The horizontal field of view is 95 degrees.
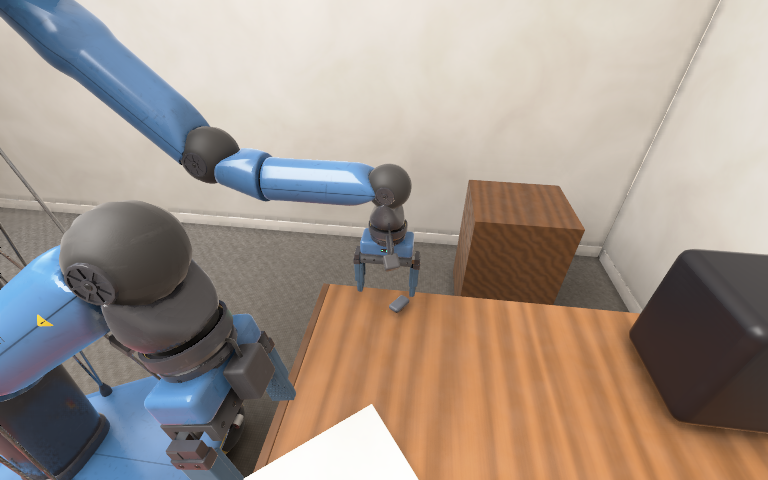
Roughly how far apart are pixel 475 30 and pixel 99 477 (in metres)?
1.927

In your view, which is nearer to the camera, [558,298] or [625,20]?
[625,20]

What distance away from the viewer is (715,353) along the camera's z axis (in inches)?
18.69

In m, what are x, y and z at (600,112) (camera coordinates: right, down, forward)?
(0.989, -0.582, 1.623)

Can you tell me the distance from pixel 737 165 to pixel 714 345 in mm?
1130

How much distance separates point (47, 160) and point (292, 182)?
2.478m

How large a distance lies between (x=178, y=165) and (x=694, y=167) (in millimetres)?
2506

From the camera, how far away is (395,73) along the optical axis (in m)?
1.629

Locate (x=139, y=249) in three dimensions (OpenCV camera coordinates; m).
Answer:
(-0.154, 0.006, 0.223)

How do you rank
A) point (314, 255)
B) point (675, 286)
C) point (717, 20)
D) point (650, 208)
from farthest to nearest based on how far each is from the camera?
1. point (314, 255)
2. point (650, 208)
3. point (717, 20)
4. point (675, 286)

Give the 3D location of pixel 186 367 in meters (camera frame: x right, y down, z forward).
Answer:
(-0.148, 0.095, 0.266)

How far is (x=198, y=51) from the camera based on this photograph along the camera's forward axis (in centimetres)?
167.5

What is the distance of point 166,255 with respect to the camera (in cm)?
23.6

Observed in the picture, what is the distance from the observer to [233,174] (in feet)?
1.936

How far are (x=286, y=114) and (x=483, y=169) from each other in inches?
41.31

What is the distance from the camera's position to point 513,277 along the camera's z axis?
4.867 feet

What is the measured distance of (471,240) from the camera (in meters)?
1.400

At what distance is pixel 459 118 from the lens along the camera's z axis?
171.4 centimetres

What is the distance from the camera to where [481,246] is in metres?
1.410

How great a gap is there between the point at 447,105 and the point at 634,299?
1283 mm

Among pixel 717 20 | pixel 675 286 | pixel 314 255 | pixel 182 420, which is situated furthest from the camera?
pixel 314 255

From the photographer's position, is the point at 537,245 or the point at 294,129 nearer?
the point at 537,245

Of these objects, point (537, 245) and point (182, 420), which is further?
point (537, 245)
